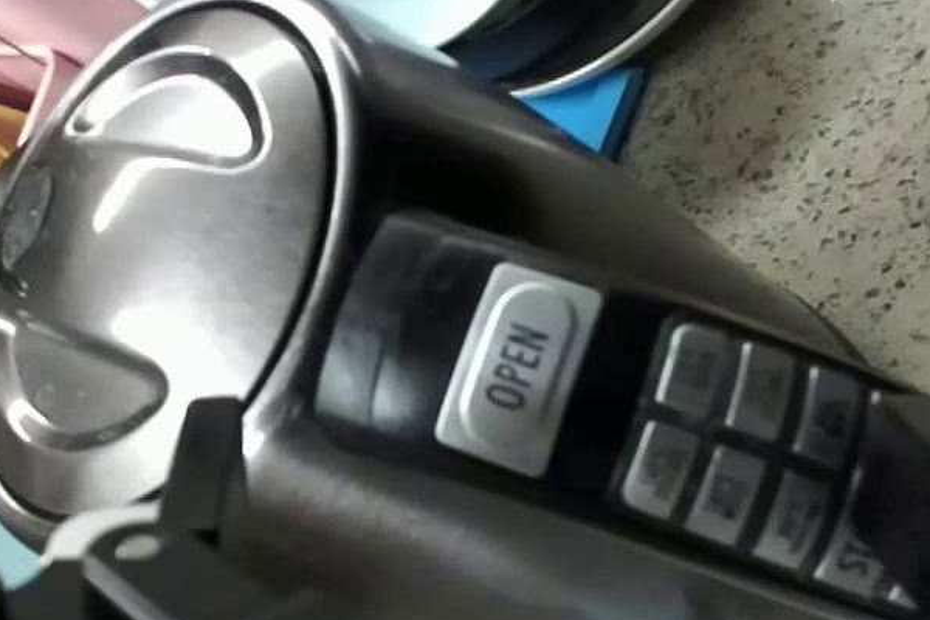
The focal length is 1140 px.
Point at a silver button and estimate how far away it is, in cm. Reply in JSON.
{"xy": [665, 451], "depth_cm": 16.4}
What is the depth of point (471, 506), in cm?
17.3
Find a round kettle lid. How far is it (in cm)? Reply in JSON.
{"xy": [161, 200], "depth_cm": 20.8}
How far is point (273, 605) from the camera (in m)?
0.101
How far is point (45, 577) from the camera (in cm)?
11.9
